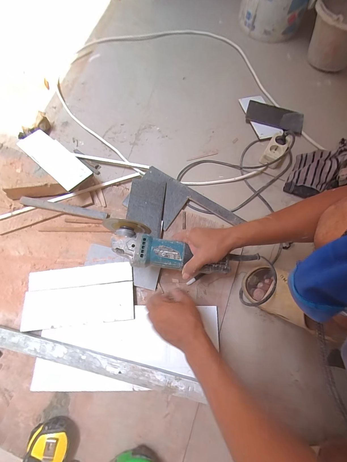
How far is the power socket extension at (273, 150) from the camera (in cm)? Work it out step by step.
Opposite edges: (288, 135), (270, 168)
Real span ≈ 12.0 cm
Span in pixels = √((288 − 270)² + (168 − 135)²) = 38 px
Focal length ≈ 200 px
Depth = focal length × real span / span in pixels = 200 × 12.0 / 38 = 63.2 cm
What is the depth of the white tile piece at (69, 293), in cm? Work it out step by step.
Opposite edges: (23, 302), (133, 290)
Real span ≈ 26.0 cm
Span in pixels = √((133 − 23)² + (302 − 290)²) = 111 px
Depth = focal length × real span / span in pixels = 200 × 26.0 / 111 = 46.8 cm
